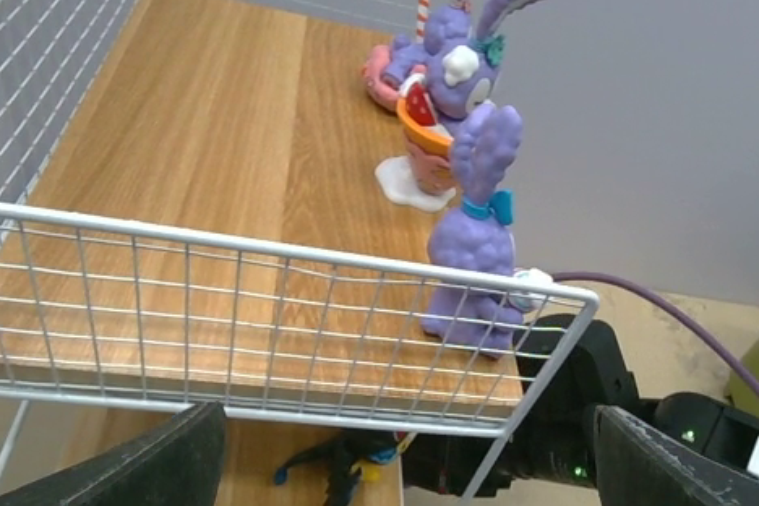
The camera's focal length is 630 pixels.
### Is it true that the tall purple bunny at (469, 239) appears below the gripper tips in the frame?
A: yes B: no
B

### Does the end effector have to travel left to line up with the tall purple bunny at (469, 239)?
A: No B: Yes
A

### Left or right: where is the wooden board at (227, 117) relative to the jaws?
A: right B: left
B

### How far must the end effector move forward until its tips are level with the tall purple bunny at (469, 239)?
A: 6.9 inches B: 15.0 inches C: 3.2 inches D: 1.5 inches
C

